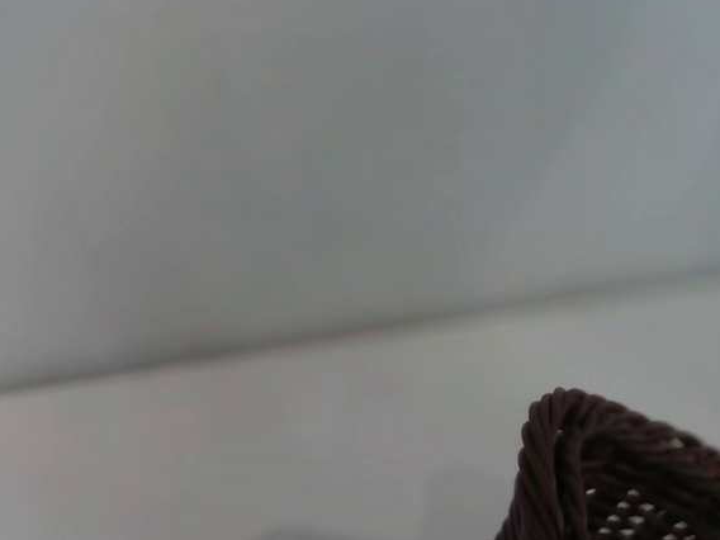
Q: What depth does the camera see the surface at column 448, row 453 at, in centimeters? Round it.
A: 45 centimeters.
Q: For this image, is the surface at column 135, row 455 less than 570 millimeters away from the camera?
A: Yes.
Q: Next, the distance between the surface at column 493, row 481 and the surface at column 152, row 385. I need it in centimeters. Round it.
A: 20 centimeters.
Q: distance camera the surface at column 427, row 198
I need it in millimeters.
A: 435 millimeters.
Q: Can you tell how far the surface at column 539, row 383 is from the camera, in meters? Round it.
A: 0.55 meters.
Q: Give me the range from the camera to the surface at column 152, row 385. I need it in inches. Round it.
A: 16 inches.
